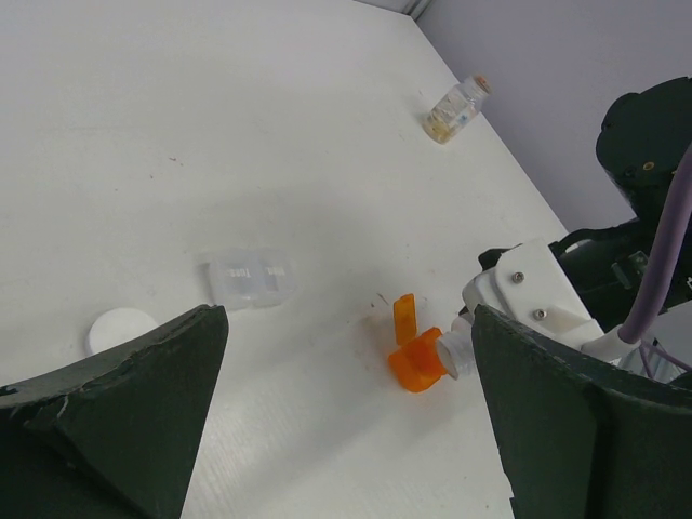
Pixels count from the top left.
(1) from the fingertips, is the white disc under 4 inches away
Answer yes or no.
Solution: No
